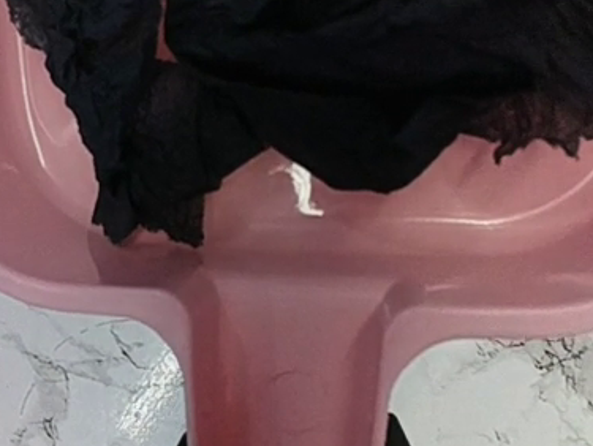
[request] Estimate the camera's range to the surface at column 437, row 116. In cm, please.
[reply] Around 7.5 centimeters
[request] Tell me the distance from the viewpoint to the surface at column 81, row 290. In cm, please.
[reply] Around 6.7 centimeters
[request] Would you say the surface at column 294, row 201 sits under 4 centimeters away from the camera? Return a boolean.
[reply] False
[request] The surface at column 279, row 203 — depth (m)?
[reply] Around 0.095 meters
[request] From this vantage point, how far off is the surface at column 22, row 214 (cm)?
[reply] Around 8.5 centimeters
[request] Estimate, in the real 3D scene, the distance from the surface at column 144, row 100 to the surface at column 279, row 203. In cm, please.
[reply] Around 3.0 centimeters
